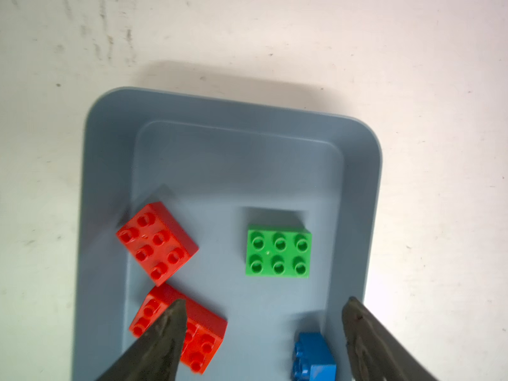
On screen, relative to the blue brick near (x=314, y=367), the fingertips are higher.
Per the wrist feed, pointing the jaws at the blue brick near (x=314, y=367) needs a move down.
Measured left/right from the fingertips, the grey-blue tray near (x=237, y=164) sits 24 mm left.
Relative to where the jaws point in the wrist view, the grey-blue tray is 25 mm up.
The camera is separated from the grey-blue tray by 174 mm.
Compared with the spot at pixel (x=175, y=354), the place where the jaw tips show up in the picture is higher.
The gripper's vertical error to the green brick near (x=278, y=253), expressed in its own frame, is 25 mm down.
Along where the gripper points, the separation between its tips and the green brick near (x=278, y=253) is 59 mm.
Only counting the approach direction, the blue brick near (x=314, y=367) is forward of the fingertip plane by 21 mm.
